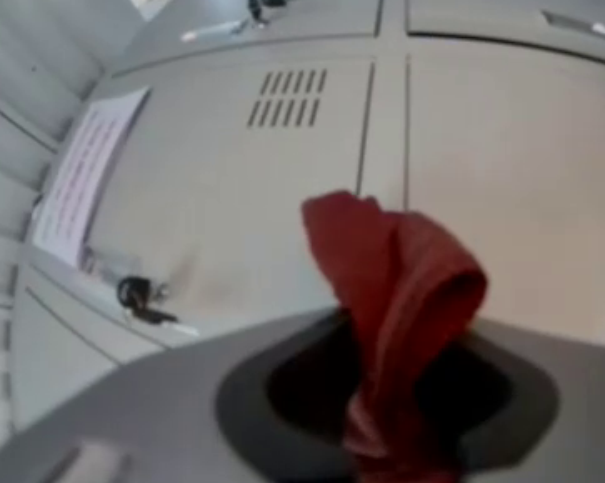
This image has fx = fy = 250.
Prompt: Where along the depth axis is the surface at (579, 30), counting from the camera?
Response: 0.092 m.

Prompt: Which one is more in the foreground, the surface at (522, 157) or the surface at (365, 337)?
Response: The surface at (365, 337).

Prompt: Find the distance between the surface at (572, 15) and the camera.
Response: 0.098 m.

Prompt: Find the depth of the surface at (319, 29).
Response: 0.208 m.

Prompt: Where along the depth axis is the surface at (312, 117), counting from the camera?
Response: 0.183 m.

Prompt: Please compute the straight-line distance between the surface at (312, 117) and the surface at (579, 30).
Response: 0.302 m.

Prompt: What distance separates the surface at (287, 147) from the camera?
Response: 0.184 m.

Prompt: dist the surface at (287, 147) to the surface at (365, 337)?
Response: 0.143 m.

